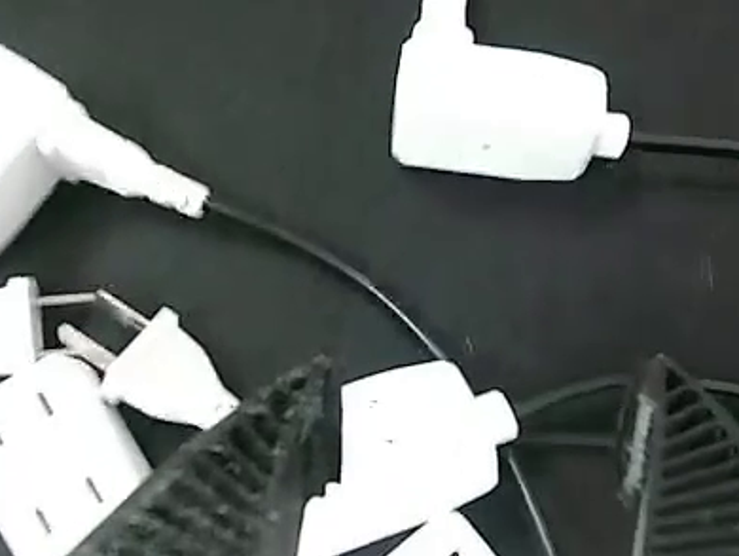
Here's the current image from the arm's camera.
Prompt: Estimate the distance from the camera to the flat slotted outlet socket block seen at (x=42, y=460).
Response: The flat slotted outlet socket block seen at (x=42, y=460) is at a depth of 19.4 centimetres.

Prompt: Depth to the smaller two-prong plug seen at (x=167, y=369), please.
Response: The picture puts the smaller two-prong plug seen at (x=167, y=369) at a depth of 20.5 centimetres.

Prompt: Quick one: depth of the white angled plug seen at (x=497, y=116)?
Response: The distance between the camera and the white angled plug seen at (x=497, y=116) comes out to 20.1 centimetres.

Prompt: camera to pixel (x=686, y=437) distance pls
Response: Measured from the camera, pixel (x=686, y=437) is 11.2 centimetres away.

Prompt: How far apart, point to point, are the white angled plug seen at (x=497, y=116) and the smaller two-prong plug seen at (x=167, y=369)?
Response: The distance from the white angled plug seen at (x=497, y=116) to the smaller two-prong plug seen at (x=167, y=369) is 9.8 centimetres.

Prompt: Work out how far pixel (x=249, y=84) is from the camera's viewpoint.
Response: Measured from the camera, pixel (x=249, y=84) is 23.3 centimetres away.

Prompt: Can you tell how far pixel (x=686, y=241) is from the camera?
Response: The picture puts pixel (x=686, y=241) at a depth of 21.4 centimetres.

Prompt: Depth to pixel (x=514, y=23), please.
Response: In this image, the depth of pixel (x=514, y=23) is roughly 23.2 centimetres.

